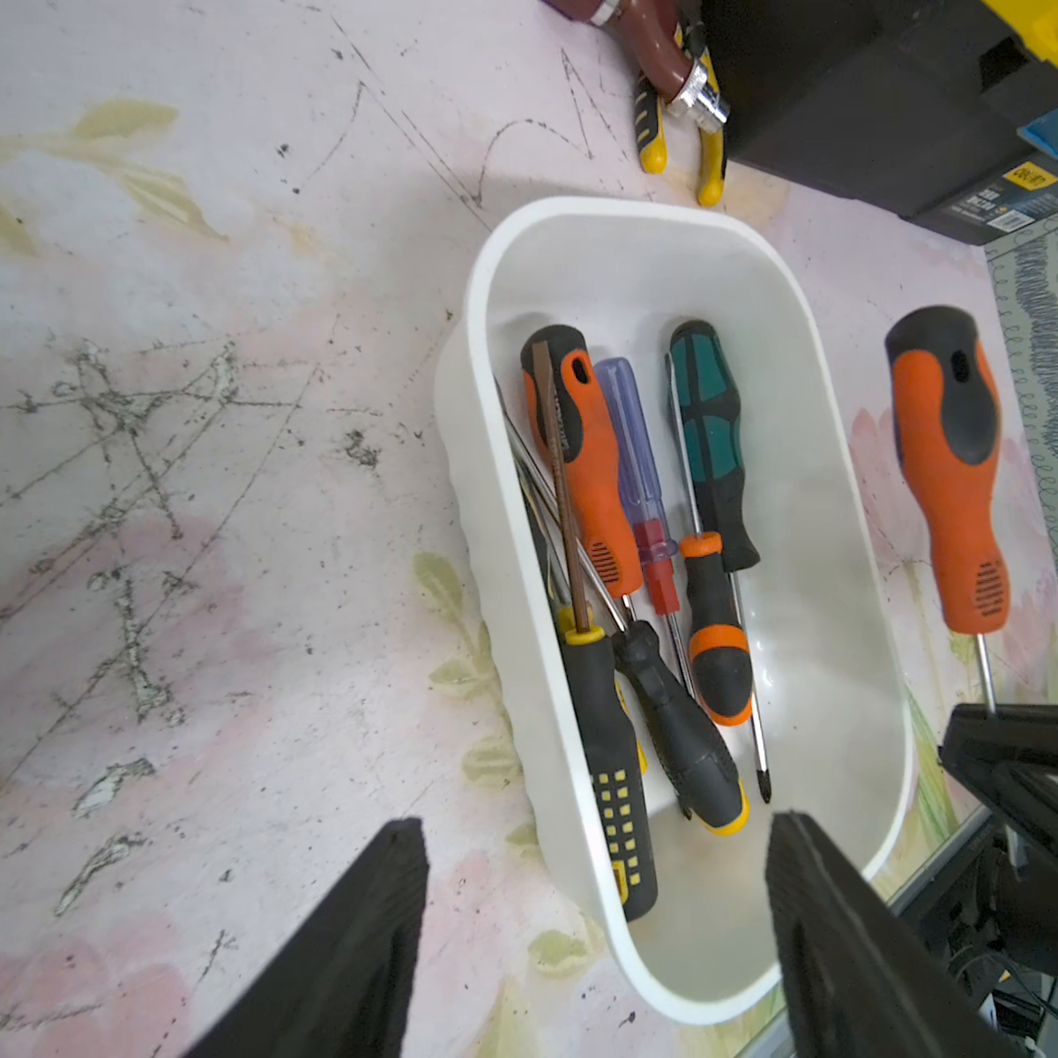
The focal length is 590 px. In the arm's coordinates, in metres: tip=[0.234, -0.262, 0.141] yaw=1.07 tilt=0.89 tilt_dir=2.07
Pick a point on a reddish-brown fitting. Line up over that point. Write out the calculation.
Reddish-brown fitting: pixel (659, 54)
Spot straight below the gripper: (386, 758)
Offset right in the image ≈ 0.092 m
Offset up in the image ≈ 0.296 m
Image right, in the arm's axes = (cos(yaw), sin(yaw)) = (cos(1.07), sin(1.07)) = (0.480, 0.877)
Image up, in the arm's axes = (-sin(yaw), cos(yaw)) = (-0.877, 0.480)
Move = offset right × image right + offset up × image up = 0.092 × (0.480, 0.877) + 0.296 × (-0.877, 0.480) = (-0.215, 0.223) m
New position = tip + move = (0.234, -0.262) + (-0.215, 0.223) = (0.019, -0.039) m
Distance to move = √((-0.215)² + 0.223²) = 0.310 m
Already lined up (within 0.02 m)? 0.310 ≥ 0.02, so no
